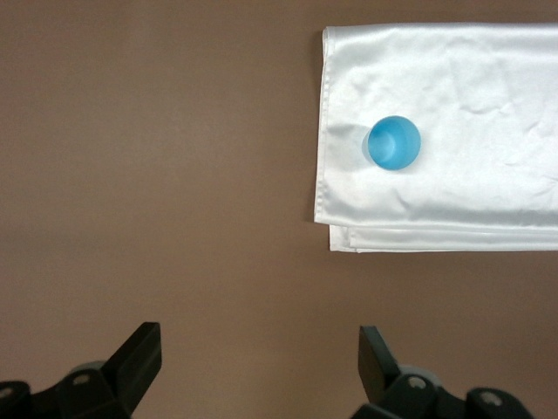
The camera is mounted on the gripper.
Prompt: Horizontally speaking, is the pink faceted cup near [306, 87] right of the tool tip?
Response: I don't see any pink faceted cup in this image.

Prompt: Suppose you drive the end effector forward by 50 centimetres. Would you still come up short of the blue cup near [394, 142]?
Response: No

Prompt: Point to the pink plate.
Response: I don't see any pink plate in this image.

